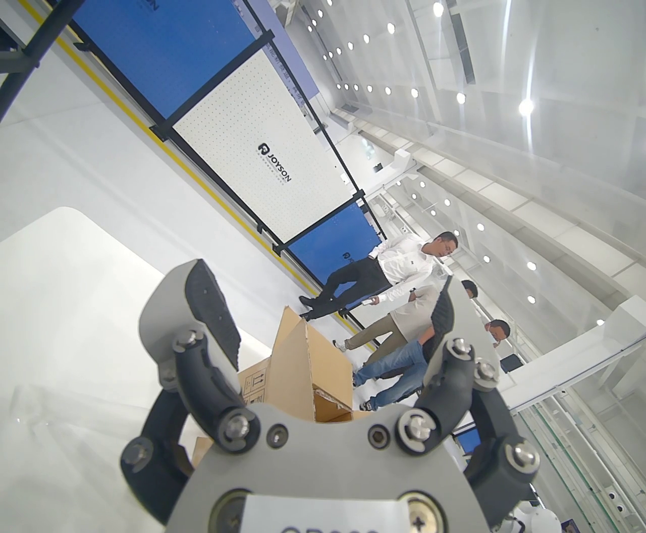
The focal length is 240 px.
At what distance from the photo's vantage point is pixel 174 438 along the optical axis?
0.238 ft

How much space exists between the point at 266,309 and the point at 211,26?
2228mm

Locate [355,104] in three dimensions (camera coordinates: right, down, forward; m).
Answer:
(0.747, -4.493, 6.535)

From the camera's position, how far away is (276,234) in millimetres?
2773

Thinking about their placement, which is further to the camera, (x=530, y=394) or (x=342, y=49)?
(x=342, y=49)

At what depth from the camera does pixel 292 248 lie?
2898mm

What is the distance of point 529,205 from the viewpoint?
4.69m

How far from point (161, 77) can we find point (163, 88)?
0.07m

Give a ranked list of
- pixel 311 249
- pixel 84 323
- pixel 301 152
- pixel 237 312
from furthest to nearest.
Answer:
pixel 311 249 → pixel 301 152 → pixel 237 312 → pixel 84 323

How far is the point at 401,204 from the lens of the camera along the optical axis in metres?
6.72

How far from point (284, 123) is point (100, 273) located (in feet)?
7.01

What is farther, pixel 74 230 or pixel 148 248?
pixel 148 248

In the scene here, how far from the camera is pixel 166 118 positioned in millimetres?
2000

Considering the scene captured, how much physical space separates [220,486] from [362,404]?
2.97 meters

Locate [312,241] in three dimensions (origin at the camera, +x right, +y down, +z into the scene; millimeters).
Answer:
(-180, -305, 2862)

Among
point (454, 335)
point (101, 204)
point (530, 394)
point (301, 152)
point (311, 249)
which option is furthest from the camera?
point (530, 394)

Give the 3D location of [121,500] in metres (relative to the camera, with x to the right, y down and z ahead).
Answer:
(-0.263, 0.297, 0.273)

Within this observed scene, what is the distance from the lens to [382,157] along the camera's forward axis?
6.12m

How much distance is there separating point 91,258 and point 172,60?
227.3cm

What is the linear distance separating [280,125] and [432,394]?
2.47 metres

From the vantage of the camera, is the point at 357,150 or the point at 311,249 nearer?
the point at 311,249

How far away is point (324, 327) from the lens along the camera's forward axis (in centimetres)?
279.2

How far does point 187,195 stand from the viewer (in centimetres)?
190.2
